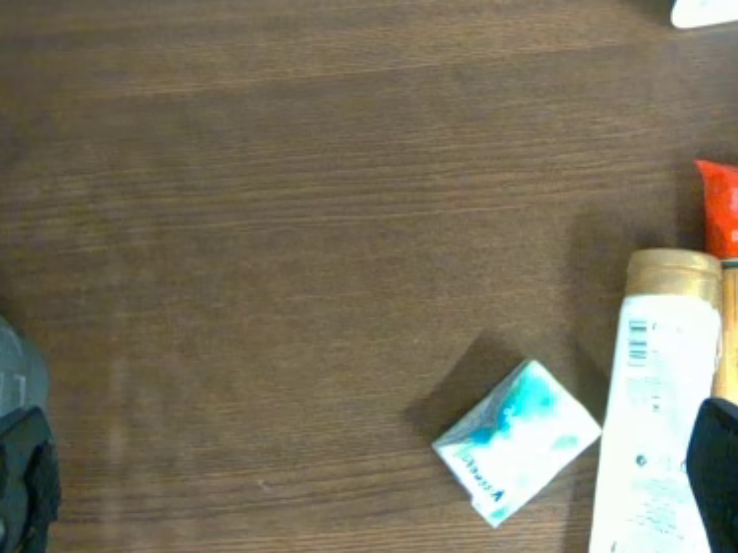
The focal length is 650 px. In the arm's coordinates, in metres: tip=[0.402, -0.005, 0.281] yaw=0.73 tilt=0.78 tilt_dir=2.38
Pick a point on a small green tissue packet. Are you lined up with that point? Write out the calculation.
Small green tissue packet: at (526, 429)
Where the gripper would land if lowered straight down: (412, 430)
Error right in the picture ≈ 0.061 m
Error up in the picture ≈ 0.001 m
Picture right, in the arm's axes = (cos(yaw), sin(yaw)) = (cos(0.73), sin(0.73)) = (0.745, 0.667)
Picture up, in the arm's axes = (-sin(yaw), cos(yaw)) = (-0.667, 0.745)
Move = error right × picture right + error up × picture up = 0.061 × (0.745, 0.667) + 0.001 × (-0.667, 0.745) = (0.045, 0.041) m
Target = tip + move = (0.402, -0.005) + (0.045, 0.041) = (0.447, 0.036) m
Length of the move = √(0.045² + 0.041²) = 0.061 m
Lined up (within 0.02 m)? 0.061 ≥ 0.02, so no
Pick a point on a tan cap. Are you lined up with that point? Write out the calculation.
Tan cap: at (663, 270)
Where the gripper would land if lowered straight down: (412, 430)
Error right in the picture ≈ 0.137 m
Error up in the picture ≈ 0.083 m
Picture right, in the arm's axes = (cos(yaw), sin(yaw)) = (cos(0.73), sin(0.73)) = (0.745, 0.667)
Picture up, in the arm's axes = (-sin(yaw), cos(yaw)) = (-0.667, 0.745)
Move = error right × picture right + error up × picture up = 0.137 × (0.745, 0.667) + 0.083 × (-0.667, 0.745) = (0.047, 0.153) m
Target = tip + move = (0.402, -0.005) + (0.047, 0.153) = (0.449, 0.148) m
Length of the move = √(0.047² + 0.153²) = 0.160 m
Lined up (within 0.02 m)? 0.160 ≥ 0.02, so no
